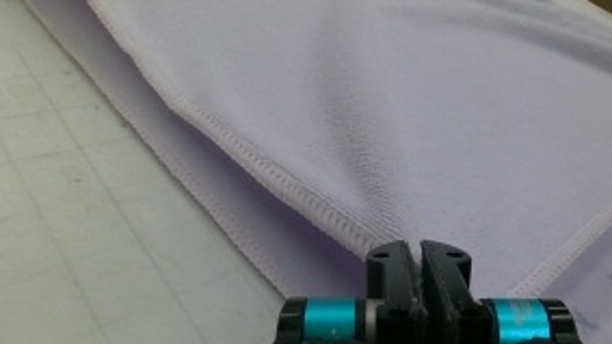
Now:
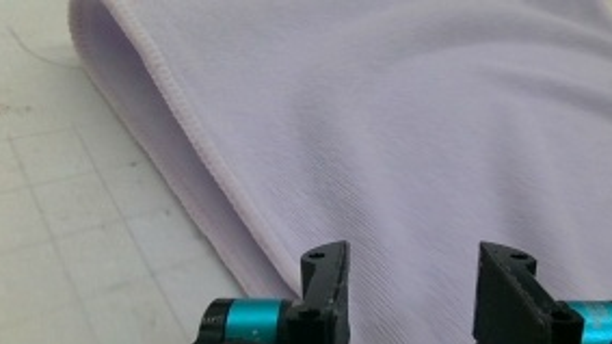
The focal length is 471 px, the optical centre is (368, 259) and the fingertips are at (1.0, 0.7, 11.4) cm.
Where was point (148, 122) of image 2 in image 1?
[81, 39]
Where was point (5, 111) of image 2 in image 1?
out of view
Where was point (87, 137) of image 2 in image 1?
[24, 51]
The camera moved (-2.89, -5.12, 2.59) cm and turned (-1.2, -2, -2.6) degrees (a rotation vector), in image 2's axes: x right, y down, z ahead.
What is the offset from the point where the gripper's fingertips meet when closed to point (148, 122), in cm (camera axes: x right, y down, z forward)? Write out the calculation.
Same point in image 1: (81, 39)
Lens distortion: small
With the camera's turn undone = (81, 39) rotated by (1.2, 2, 2.6) degrees = (111, 19)
Disparity in y = 19 − 122 = -103 px
Pixels from centre = 19 − 259 = -240 px
Depth = (focal length × move down − pixels from centre × move ahead) / disparity = (471 × (-5.12) − (-240) × 2.59) / (-103) = (-2411.52 − (-621.6)) / (-103) = -1789.92 / (-103) = 17.4 cm
Right of the camera = (x − centre x) × depth / focal length = (148 − 368) × 17.4 / 471 = -8.1 cm
Down from the camera = (y − centre y) × depth / focal length = (122 − 259) × 17.4 / 471 = -5.1 cm
From the fingertips = (right, down, depth) − fingertips = (-8.1, -5.1, 17.4) − (1.0, 0.7, 11.4) = (-9.1, -5.8, 6.0) cm
Between the fingers? no
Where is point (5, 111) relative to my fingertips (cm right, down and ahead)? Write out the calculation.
Same point in image 1: out of view, so can't triangulate
Estimated depth ≈ 16.3 cm
Right of the camera ≈ -12.7 cm
Down from the camera ≈ -5.2 cm
From the fingertips = (right, down, depth) − fingertips = (-12.7, -5.2, 16.3) − (1.0, 0.7, 11.4) = (-13.7, -5.9, 4.9) cm
Between the fingers? no
